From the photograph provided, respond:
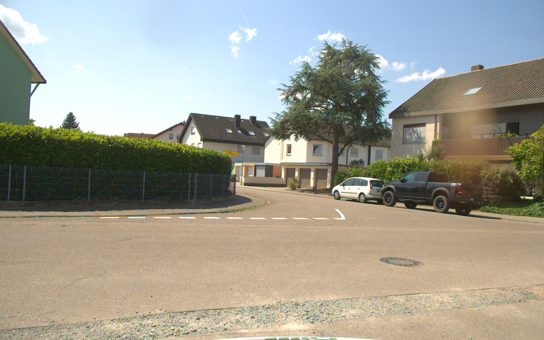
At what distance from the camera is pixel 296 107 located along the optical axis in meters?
38.2

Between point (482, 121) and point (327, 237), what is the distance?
27.9 m

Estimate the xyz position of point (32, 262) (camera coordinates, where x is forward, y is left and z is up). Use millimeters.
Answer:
(6517, 3471, -1288)

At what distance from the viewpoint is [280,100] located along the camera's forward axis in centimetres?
4316

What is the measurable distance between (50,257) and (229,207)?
1259cm

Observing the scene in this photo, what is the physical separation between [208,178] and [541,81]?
23.7 metres

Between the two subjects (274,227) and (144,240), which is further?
(274,227)

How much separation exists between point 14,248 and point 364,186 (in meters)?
24.3

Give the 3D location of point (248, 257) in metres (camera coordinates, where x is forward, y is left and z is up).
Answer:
(7.76, 0.48, -1.45)

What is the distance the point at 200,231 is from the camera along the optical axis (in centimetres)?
1030

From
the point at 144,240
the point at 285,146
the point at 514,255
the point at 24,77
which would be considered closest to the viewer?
the point at 144,240

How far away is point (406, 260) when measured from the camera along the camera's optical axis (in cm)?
823

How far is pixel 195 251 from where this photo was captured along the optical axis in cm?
786

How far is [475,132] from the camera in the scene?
113ft

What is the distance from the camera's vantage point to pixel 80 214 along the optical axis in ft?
45.4

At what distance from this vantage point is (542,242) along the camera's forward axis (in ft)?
37.0

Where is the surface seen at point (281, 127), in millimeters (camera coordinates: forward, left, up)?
(40651, -478, 3361)

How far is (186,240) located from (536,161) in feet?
69.0

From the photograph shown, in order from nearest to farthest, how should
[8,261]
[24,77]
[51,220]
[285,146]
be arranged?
[8,261] < [51,220] < [24,77] < [285,146]

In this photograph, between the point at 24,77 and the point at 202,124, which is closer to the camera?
the point at 24,77

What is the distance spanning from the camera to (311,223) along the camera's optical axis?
43.8 ft

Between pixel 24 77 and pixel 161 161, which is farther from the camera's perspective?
pixel 24 77

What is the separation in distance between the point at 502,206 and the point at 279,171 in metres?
35.3
